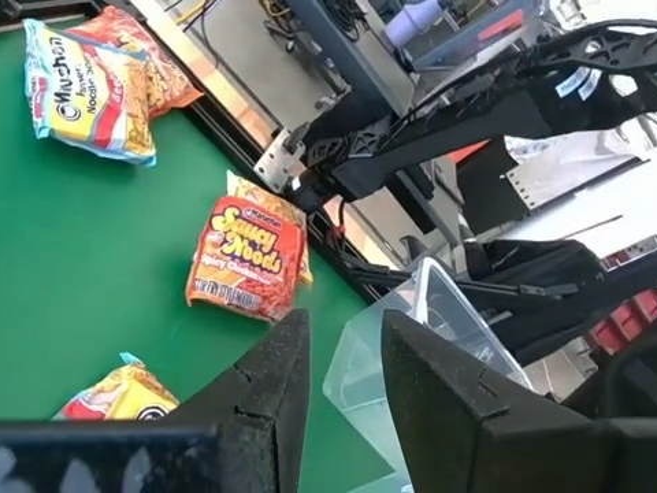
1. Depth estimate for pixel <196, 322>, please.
416 millimeters
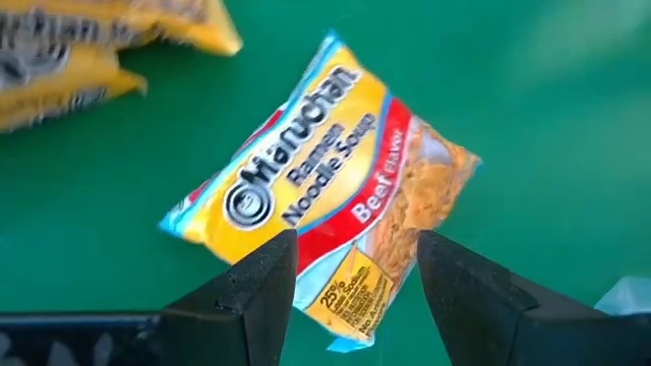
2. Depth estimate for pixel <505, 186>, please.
241 millimeters
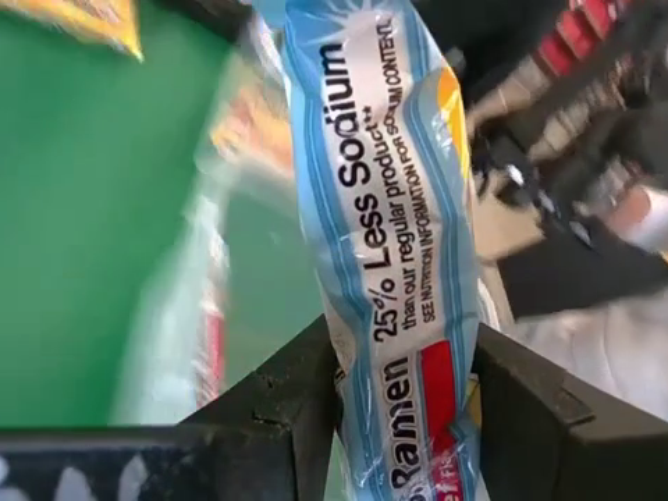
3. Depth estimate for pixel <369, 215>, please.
70 millimeters
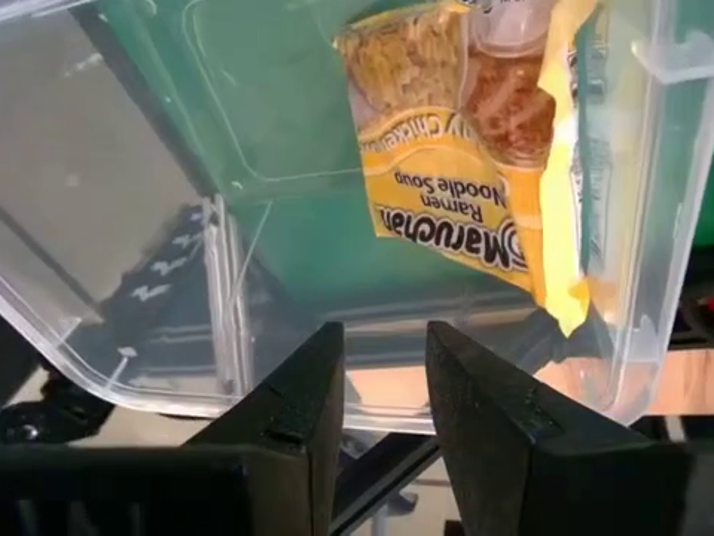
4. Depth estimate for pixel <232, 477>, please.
35 millimeters
